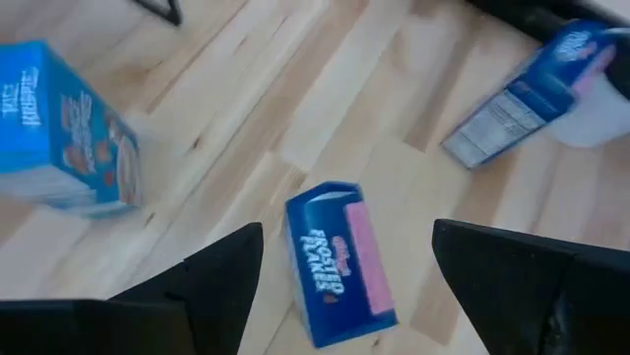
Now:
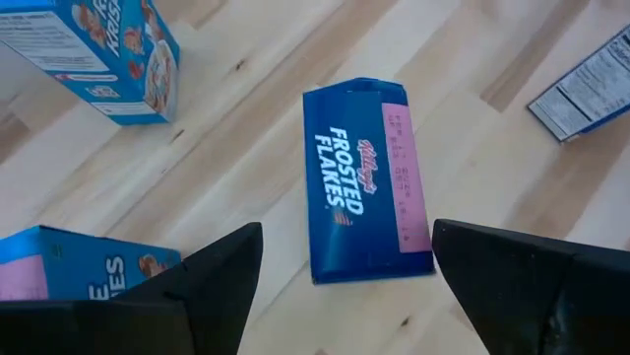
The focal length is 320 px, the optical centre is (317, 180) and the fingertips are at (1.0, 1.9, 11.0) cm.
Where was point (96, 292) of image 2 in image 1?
out of view
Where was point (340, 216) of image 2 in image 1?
[328, 296]
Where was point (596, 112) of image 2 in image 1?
[488, 151]
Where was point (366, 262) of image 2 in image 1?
[349, 326]
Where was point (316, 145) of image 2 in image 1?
[303, 244]
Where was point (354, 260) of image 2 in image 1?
[342, 327]
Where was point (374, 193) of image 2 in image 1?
[350, 275]
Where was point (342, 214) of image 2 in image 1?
[329, 295]
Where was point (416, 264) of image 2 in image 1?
[384, 321]
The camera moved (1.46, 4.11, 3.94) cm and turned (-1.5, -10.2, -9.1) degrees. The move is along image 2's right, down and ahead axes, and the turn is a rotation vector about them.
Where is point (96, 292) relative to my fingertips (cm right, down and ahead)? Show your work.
Match in image 1: out of view, so can't triangulate
Depth ≈ 12.2 cm
Right of the camera = (x - centre x) × depth / focal length = (96 - 317) × 12.2 / 320 = -8.4 cm
Down from the camera = (y - centre y) × depth / focal length = (292 - 180) × 12.2 / 320 = 4.3 cm
Offset = (right, down, depth) - fingertips = (-8.4, 4.3, 12.2) - (1.0, 1.9, 11.0) = (-9.4, 2.4, 1.2) cm
Would the fingertips close on that exact spot? no
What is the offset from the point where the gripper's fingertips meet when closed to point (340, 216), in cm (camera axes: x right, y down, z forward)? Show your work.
Match in image 1: (328, 296)
Lens distortion: small
With the camera's turn undone = (328, 296) rotated by (1.5, 10.2, 9.1) degrees = (367, 293)
Parallax in y = 293 - 216 = 77 px
Pixels from centre = 293 - 180 = 113 px
Depth = (focal length × move down - pixels from centre × move ahead) / parallax = (320 × 4.11 - 113 × 3.94) / 77 = (1315.2 - 445.22) / 77 = 869.98 / 77 = 11.3 cm
Right of the camera = (x - centre x) × depth / focal length = (340 - 317) × 11.3 / 320 = 0.8 cm
Down from the camera = (y - centre y) × depth / focal length = (216 - 180) × 11.3 / 320 = 1.3 cm
Offset = (right, down, depth) - fingertips = (0.8, 1.3, 11.3) - (1.0, 1.9, 11.0) = (-0.2, -0.6, 0.3) cm
Would the fingertips close on that exact spot? maybe
